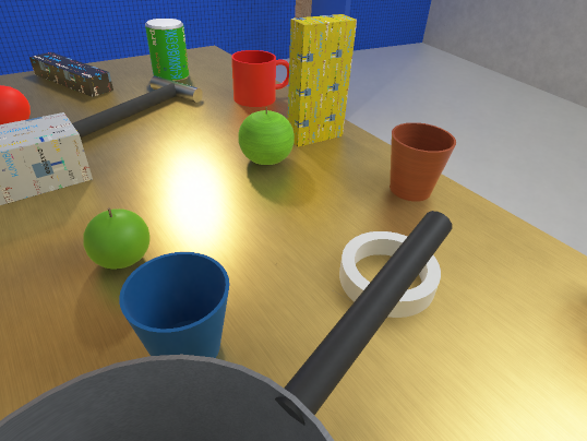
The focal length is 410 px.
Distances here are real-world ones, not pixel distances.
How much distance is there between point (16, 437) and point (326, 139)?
0.569 meters

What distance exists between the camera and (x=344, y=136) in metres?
0.702

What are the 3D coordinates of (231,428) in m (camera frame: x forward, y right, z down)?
(0.273, -0.040, 0.135)

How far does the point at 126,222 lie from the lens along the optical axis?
41.7 cm

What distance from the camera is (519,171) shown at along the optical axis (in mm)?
2050

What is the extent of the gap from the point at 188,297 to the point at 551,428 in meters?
0.318

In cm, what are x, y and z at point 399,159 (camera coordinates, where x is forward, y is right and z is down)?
(52.8, 13.8, -7.9)

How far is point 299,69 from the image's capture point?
59.2cm

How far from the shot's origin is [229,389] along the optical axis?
0.805ft

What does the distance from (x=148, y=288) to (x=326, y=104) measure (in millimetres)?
419

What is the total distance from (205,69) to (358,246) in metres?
0.668

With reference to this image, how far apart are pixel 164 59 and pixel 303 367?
2.522 ft

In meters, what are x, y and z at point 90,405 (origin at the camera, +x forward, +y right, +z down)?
(0.237, -0.114, 0.103)

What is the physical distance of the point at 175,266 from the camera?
14.12 inches

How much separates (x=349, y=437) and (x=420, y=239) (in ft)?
0.528

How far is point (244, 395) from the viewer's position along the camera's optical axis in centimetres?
24.4

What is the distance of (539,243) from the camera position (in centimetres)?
50.1

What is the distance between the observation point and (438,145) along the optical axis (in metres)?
0.560
